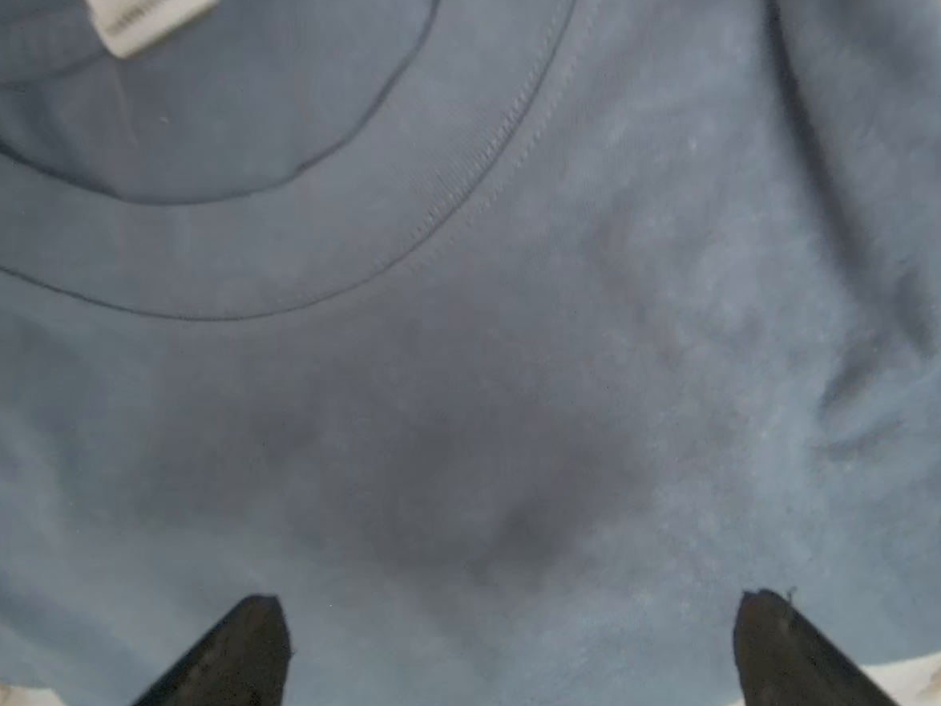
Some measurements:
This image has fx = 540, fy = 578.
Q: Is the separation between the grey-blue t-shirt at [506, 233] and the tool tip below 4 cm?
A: no
